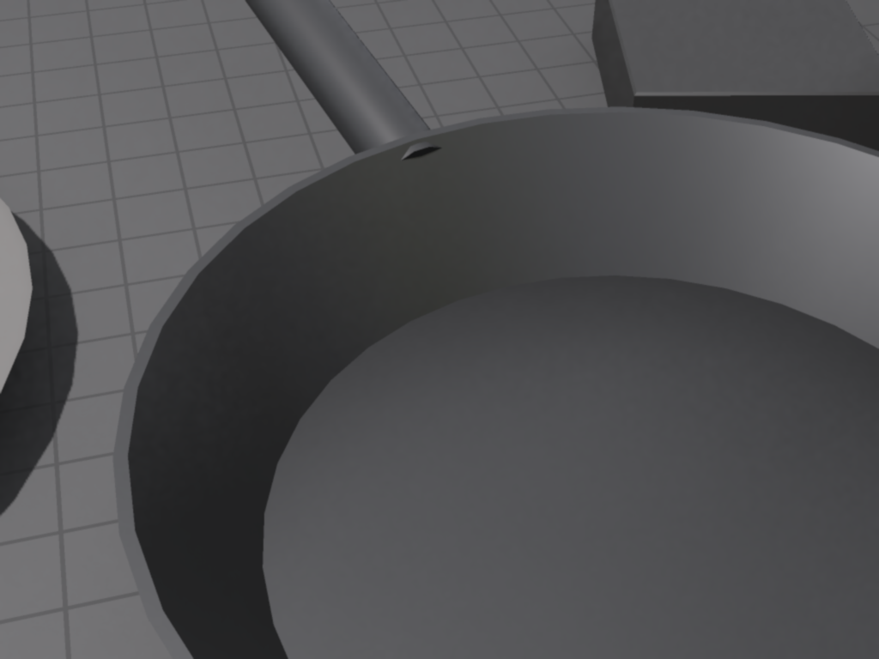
- Tell me the depth offset from the surface at x=656, y=634 to the surface at x=364, y=128.
A: 1 cm
B: 2 cm
C: 8 cm
D: 4 cm
- C
- Say the depth of the surface at x=627, y=242.
A: 36 cm
B: 17 cm
- A
- For this image, determine the depth of the surface at x=167, y=607.
A: 13 cm
B: 40 cm
C: 7 cm
D: 23 cm
- D
